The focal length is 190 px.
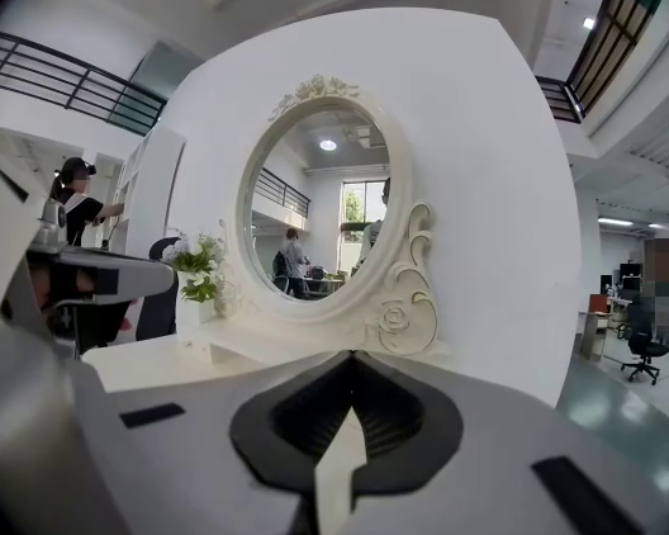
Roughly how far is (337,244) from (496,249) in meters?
0.35

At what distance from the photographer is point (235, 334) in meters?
0.48

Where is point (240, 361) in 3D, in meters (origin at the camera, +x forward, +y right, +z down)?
(0.501, -0.273, 0.269)

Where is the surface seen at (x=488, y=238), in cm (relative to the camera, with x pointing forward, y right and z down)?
(31.3, 30.8, -5.6)

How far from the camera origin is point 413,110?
1.187 ft

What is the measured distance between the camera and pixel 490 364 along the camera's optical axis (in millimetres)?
302

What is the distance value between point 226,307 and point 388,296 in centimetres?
50.0

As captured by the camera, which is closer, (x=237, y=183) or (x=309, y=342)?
(x=309, y=342)

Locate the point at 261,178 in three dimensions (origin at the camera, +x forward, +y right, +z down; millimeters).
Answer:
(573, -240, -285)

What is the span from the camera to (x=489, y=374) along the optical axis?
0.987 ft

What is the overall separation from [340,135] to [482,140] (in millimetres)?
366

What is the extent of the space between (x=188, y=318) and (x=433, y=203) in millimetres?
730

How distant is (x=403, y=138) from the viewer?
13.90 inches

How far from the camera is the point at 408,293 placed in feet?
1.18

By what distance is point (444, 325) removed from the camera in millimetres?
342

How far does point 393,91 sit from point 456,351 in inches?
25.45

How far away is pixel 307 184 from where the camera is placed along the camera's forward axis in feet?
1.68

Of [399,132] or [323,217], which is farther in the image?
[323,217]

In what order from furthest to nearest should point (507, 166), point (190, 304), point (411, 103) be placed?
1. point (190, 304)
2. point (411, 103)
3. point (507, 166)

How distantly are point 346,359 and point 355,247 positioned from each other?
1.146 ft

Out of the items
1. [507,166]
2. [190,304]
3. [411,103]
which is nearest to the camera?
[507,166]

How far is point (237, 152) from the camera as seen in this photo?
22.40 inches

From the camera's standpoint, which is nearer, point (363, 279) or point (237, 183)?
point (363, 279)
